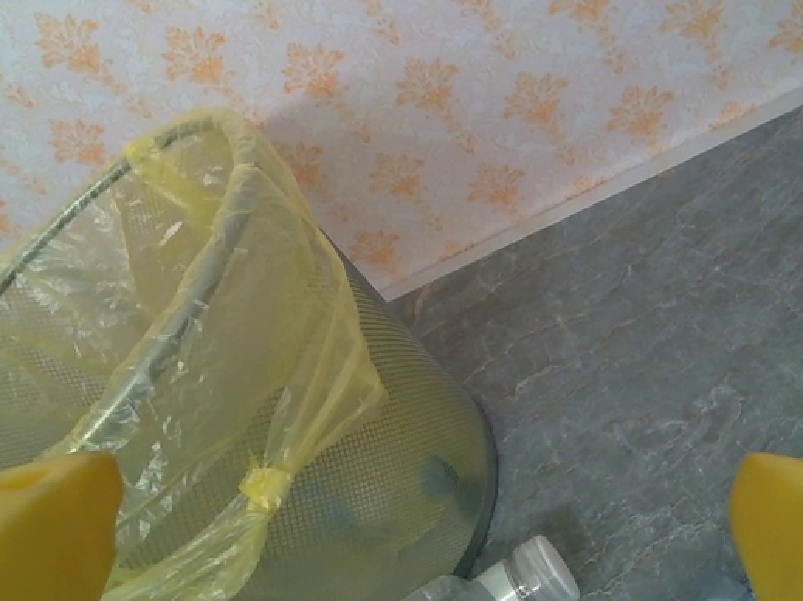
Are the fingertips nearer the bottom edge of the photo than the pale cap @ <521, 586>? no
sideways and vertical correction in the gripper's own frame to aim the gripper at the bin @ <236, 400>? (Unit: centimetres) left: 7.3, then down: 7.8
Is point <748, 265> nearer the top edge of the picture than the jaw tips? yes
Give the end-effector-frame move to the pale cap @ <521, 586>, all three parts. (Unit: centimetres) right: 5.2, then down: 23.8, then forward: 15.1
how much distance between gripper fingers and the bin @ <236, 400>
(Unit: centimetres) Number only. 15.7
